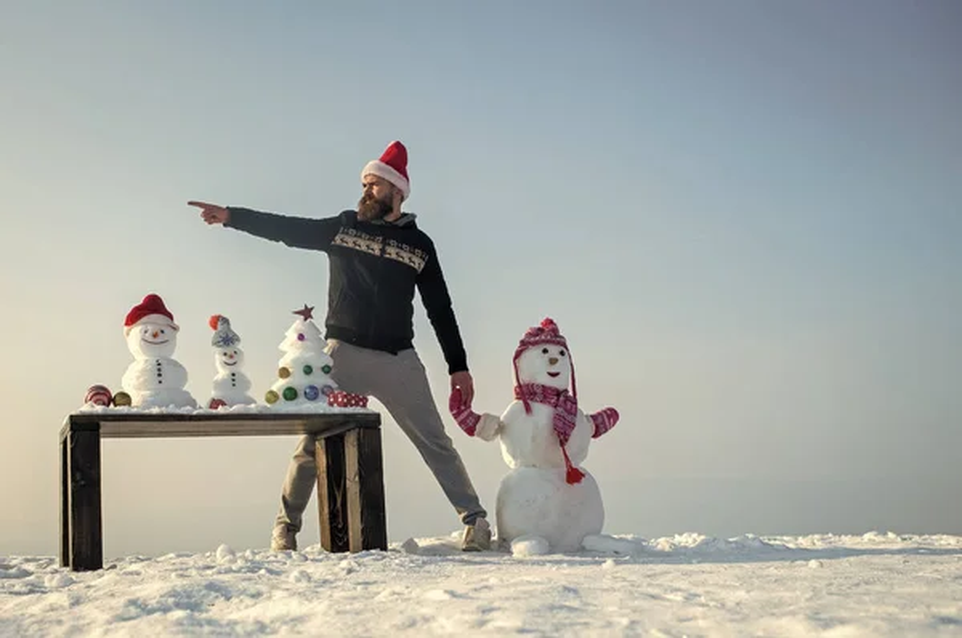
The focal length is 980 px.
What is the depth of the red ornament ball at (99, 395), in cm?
550.0
